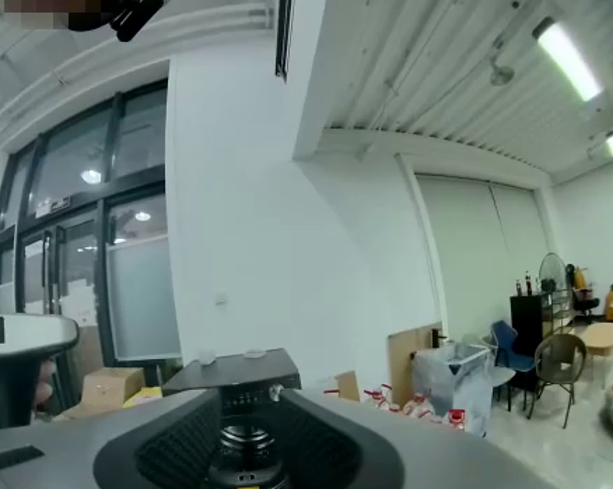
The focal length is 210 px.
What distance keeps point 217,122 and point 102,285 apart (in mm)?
2037

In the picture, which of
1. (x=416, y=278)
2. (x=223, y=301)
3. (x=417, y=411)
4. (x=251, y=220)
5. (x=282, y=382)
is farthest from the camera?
(x=416, y=278)

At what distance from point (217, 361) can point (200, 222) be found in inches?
43.83

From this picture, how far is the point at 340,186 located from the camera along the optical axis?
1.989 meters

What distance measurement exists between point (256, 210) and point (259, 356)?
116.2 cm

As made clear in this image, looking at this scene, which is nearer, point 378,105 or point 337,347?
point 337,347

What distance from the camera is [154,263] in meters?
1.725

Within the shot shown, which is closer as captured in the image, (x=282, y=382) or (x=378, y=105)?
(x=282, y=382)

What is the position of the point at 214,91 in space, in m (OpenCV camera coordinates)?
(-0.906, -1.757, 2.017)

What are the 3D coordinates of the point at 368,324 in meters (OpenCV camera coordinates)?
(0.539, 0.648, 1.695)

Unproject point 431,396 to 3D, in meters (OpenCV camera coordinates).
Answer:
(1.042, 1.099, 1.327)

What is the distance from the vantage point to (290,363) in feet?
2.848

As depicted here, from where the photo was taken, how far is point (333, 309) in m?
1.660

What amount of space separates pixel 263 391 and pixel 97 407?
1487mm

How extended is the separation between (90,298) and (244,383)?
2.106 m

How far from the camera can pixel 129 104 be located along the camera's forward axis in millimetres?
2183

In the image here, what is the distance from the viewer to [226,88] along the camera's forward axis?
2057 millimetres

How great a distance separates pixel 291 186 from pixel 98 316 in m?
2.295

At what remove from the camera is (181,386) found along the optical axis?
24.94 inches

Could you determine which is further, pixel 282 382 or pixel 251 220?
pixel 251 220

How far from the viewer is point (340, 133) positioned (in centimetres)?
202.7

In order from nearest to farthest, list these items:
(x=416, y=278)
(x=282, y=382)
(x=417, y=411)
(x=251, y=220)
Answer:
(x=282, y=382)
(x=417, y=411)
(x=251, y=220)
(x=416, y=278)

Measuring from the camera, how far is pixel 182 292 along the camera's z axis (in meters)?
1.415
